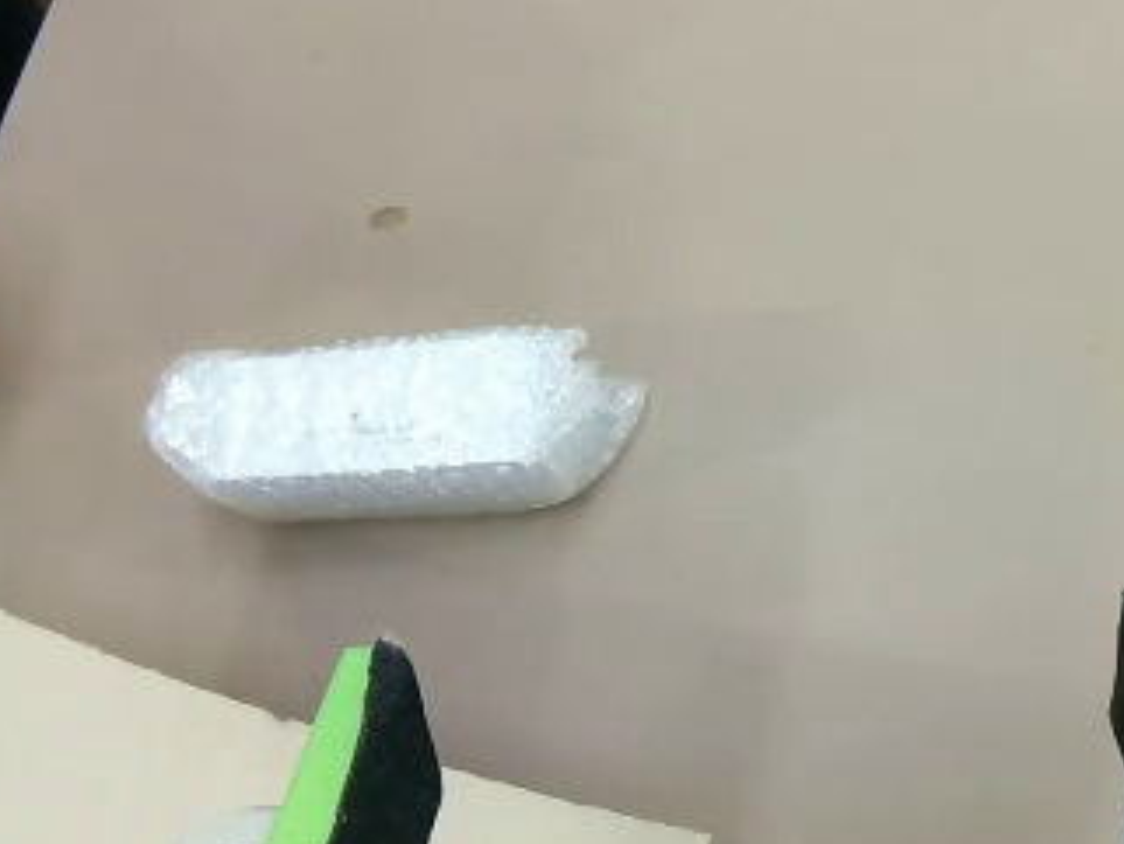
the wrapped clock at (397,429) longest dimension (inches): 8
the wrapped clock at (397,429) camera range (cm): 44
